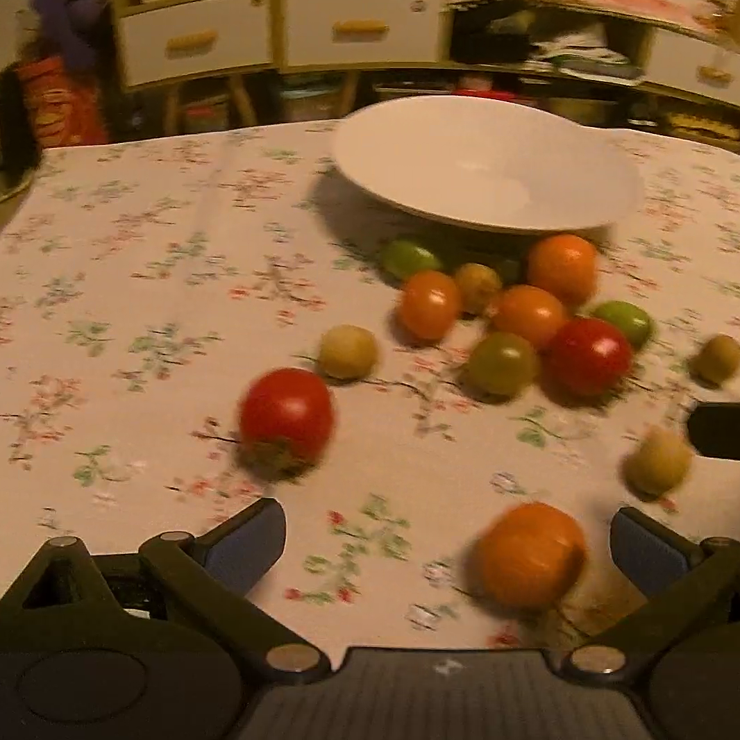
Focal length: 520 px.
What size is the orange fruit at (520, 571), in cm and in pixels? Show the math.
True size ≈ 4.0 cm
Opposite edges: (499, 608), (557, 508)
Size in the image = √((557 − 499)² + (608 − 508)²) = 116 px
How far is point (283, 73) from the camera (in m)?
0.990
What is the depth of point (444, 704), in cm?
5.3
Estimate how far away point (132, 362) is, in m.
0.228
